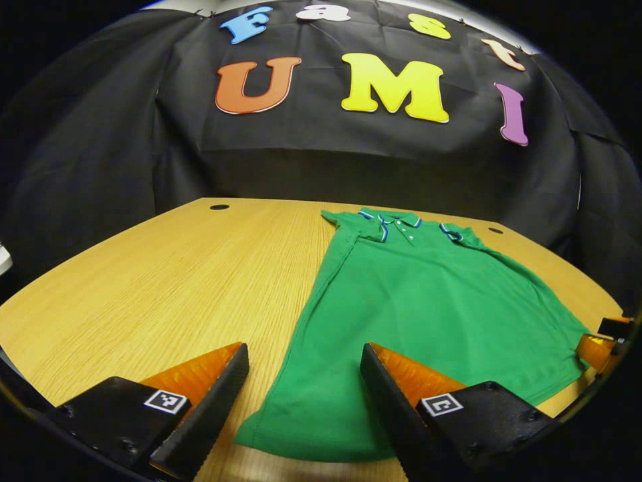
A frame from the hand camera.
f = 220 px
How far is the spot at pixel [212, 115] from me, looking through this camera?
Close to 52.5 cm.
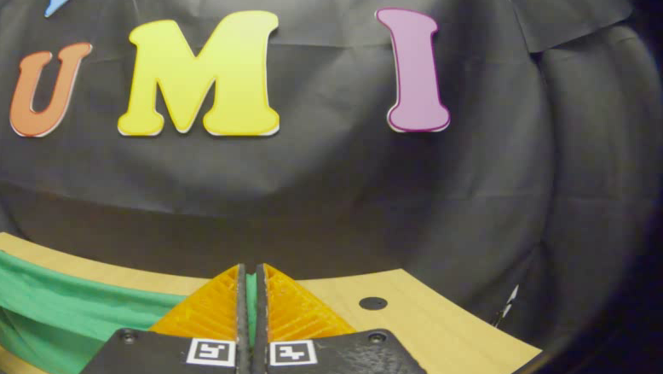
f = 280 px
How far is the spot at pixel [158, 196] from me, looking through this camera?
Close to 44.9 cm.
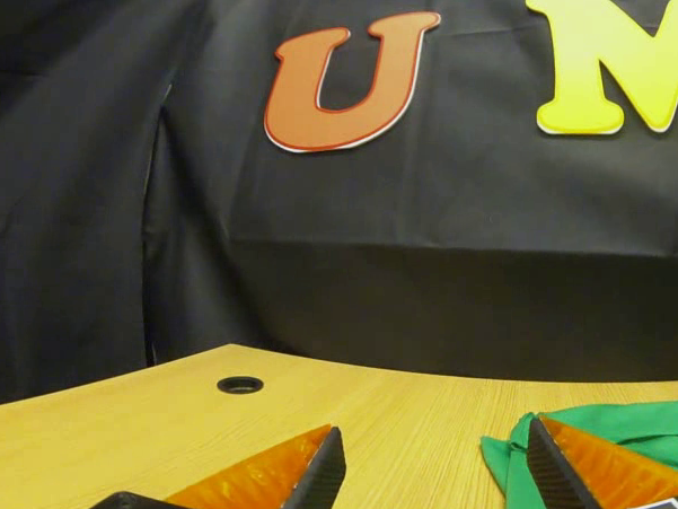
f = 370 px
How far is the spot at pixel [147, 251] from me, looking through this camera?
Close to 62.9 cm.
